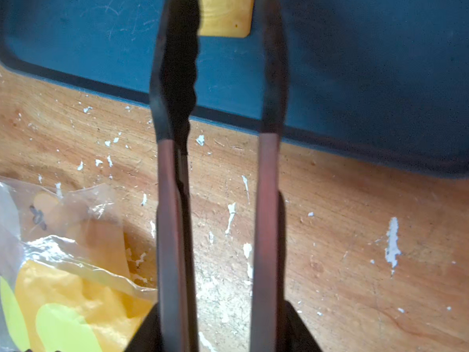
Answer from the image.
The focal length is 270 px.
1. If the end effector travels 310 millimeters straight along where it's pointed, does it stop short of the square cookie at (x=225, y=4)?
No.
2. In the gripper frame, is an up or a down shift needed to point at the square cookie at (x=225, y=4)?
Up.
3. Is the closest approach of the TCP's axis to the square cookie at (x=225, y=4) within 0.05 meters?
No.
